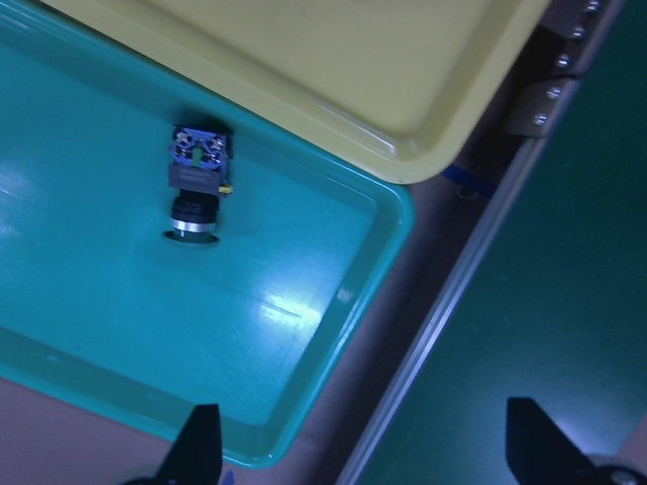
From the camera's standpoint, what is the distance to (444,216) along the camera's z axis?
1.073 feet

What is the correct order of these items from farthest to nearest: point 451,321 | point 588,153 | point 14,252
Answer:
point 14,252
point 451,321
point 588,153

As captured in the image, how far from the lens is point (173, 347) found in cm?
35.4

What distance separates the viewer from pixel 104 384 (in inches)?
13.93

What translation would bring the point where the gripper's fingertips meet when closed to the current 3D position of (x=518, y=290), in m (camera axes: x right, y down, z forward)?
(0.099, -0.030, 0.112)

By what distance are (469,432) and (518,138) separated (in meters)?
0.188

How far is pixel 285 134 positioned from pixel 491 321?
168 mm

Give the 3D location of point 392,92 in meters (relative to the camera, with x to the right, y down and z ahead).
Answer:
(0.041, -0.095, 0.302)

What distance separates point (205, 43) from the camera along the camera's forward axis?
0.935 feet

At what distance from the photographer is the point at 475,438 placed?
0.302 m

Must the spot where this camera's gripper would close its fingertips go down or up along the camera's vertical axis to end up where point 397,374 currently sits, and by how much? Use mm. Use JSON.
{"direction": "down", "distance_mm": 28}

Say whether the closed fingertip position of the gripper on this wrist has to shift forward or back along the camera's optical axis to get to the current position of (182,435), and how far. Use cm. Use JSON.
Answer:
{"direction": "back", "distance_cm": 3.6}

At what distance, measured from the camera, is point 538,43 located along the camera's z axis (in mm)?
294

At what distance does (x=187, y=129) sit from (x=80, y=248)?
12.6 cm

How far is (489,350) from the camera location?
0.283m

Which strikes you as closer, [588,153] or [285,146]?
[588,153]

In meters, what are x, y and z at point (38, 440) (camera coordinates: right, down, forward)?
(-0.238, 0.164, 0.380)

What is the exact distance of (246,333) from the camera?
1.152 ft

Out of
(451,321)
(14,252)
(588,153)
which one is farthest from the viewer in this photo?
(14,252)

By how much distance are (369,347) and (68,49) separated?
0.938 feet

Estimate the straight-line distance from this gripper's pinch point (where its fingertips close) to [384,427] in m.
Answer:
0.157

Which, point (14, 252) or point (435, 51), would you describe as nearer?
point (435, 51)

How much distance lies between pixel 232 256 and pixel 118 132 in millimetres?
111

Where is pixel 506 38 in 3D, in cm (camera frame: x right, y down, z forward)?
(10.2, -11.6, 26.8)

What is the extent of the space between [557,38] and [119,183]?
0.985ft

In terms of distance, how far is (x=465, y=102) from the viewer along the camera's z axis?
10.98 inches
